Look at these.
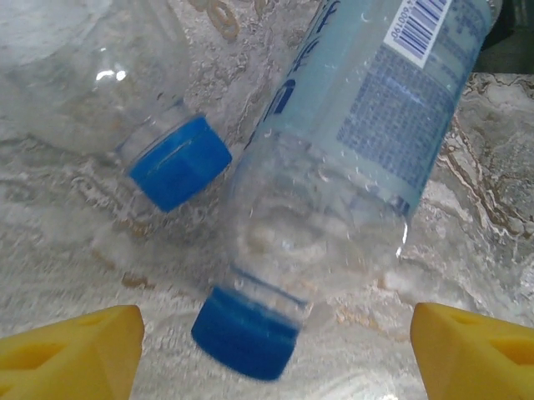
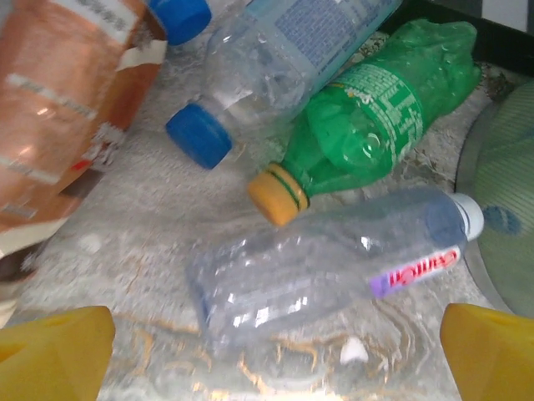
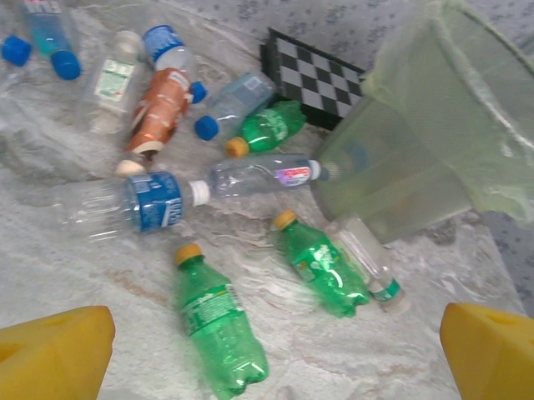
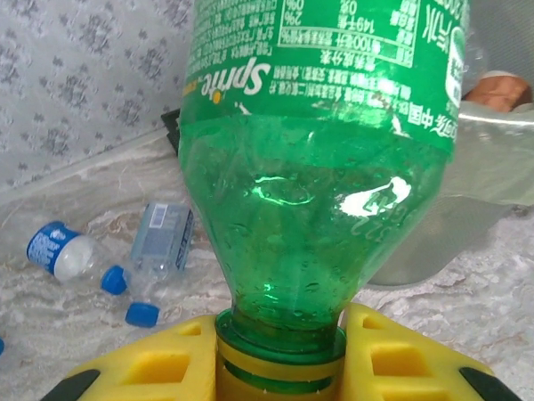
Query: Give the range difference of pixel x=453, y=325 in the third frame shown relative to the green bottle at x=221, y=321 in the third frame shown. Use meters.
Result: approx. -0.233 m
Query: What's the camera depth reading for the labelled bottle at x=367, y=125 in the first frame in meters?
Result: approx. 0.092 m
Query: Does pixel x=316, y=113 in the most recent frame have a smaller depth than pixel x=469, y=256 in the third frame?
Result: yes
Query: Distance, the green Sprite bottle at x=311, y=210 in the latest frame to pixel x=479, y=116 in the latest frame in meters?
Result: approx. 0.155 m
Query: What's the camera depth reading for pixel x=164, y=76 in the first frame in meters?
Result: approx. 0.092 m
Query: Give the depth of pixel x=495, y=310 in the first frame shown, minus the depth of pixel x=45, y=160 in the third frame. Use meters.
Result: -0.196 m
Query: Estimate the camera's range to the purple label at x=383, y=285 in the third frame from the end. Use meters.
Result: approx. 0.172 m
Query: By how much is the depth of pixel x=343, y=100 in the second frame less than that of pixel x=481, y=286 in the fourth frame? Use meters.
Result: 0.245 m
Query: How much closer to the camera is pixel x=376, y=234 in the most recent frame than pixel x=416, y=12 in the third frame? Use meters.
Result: 0.315 m
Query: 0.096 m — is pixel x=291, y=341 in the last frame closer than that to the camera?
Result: yes
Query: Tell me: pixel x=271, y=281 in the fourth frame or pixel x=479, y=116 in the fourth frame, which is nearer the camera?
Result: pixel x=271, y=281 in the fourth frame
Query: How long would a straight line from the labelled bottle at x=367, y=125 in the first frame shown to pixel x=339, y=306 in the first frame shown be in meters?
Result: approx. 0.087 m
